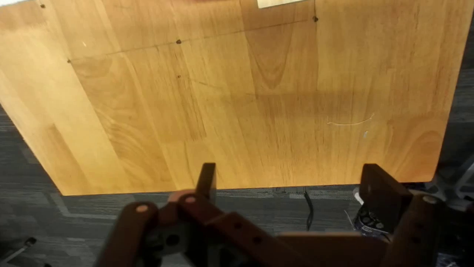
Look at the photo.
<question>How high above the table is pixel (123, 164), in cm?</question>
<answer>0.0cm</answer>
